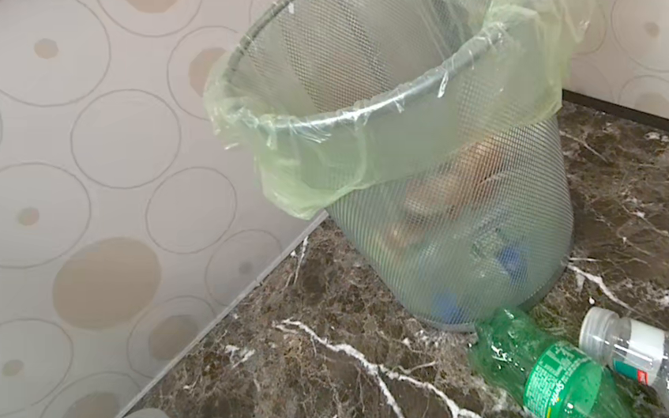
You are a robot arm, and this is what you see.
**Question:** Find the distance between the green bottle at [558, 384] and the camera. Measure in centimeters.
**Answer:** 38.1 cm

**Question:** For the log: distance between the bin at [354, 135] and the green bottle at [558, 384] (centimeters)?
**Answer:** 23.0 cm

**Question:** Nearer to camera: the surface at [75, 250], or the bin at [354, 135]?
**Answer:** the bin at [354, 135]

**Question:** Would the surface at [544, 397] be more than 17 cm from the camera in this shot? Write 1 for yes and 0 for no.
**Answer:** 1

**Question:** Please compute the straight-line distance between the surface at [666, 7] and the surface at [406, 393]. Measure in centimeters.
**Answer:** 45.3 cm

